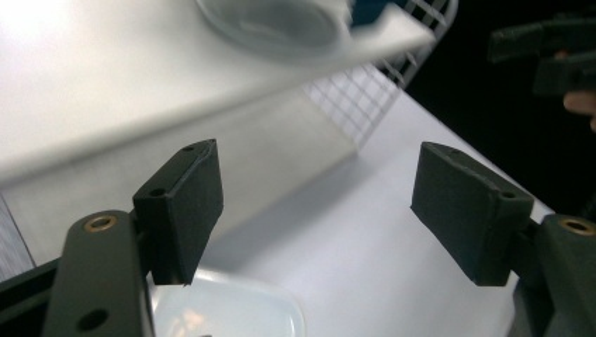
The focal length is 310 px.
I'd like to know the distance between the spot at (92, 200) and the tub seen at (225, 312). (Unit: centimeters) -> 18 centimeters
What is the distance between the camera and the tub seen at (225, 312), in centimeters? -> 23 centimeters
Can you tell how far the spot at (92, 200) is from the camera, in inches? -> 12 inches
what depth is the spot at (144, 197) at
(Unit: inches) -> 3 inches
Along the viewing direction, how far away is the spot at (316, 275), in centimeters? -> 34 centimeters
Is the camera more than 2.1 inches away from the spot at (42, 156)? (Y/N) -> Y
